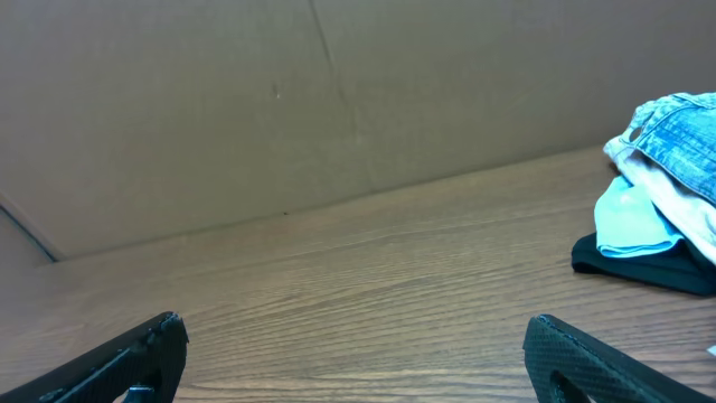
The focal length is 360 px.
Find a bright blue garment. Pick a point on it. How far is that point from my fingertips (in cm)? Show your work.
Where the fingertips would meet: pixel (354, 333), depth ≈ 9.5 cm
Bright blue garment: pixel (634, 231), depth ≈ 31.9 cm
Ahead = object depth − fingertip depth = 31.9 − 9.5 = 22.4 cm
Right of the fingertips ≈ 24.9 cm
Down from the fingertips ≈ -0.7 cm
Distance = √(ahead² + right² + down²) = √(22.4² + 24.9² + (-0.7)²) = 33.5 cm
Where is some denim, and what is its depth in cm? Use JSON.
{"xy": [675, 119], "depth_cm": 35.1}
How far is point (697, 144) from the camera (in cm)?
31.2
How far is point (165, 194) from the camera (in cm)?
72.6
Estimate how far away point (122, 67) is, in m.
0.593
